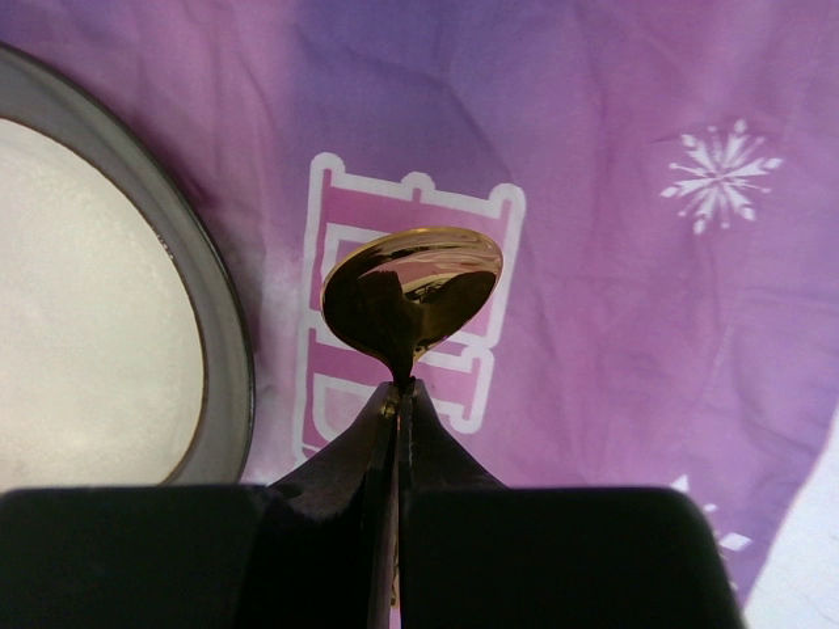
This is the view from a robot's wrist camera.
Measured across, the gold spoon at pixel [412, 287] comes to 3.9 centimeters.
